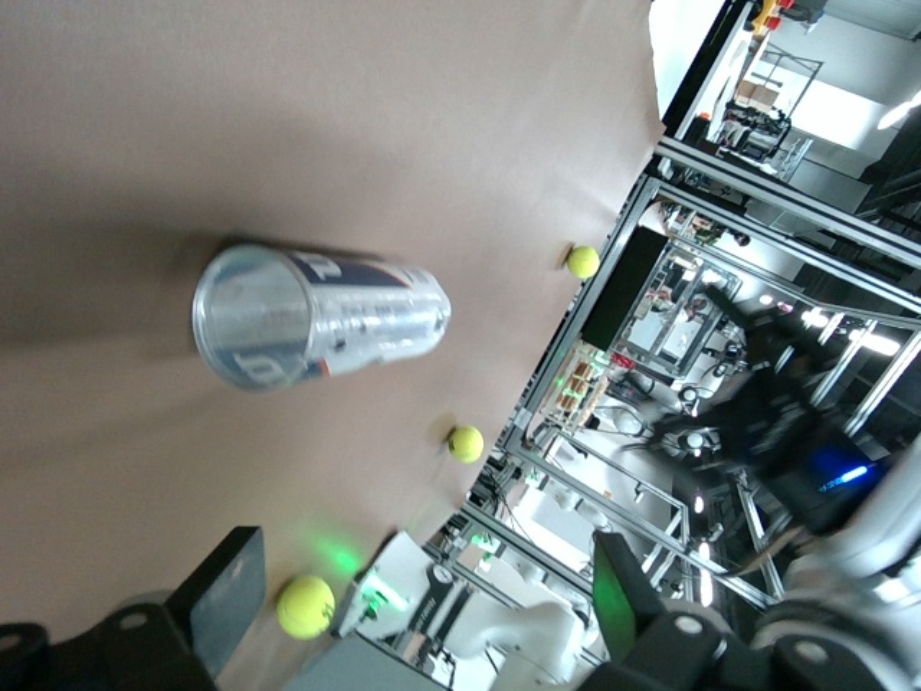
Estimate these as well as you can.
How far in front of the end effector tip, along its axis, is the can near x=324, y=314 in m?
=> Approximately 0.139 m.
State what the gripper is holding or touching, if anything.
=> The gripper isn't holding anything; its jaws are open and empty.
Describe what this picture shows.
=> A tilted view from a robot's gripper shows a clear plastic container with a blue label and three yellow-green balls on a plain beige surface, with robot arms and metal framing in a workshop behind.
To point directly at the can near x=324, y=314, which way does the arm need to shift in the wrist camera view, upward or downward?
=> That's a move up.
